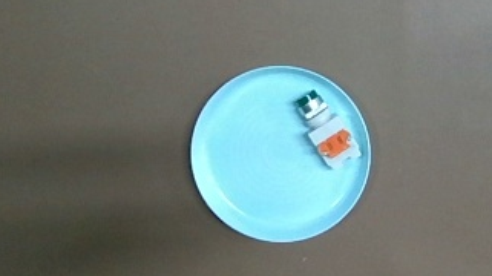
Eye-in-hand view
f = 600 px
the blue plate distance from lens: 0.623 meters
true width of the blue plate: 0.184 meters
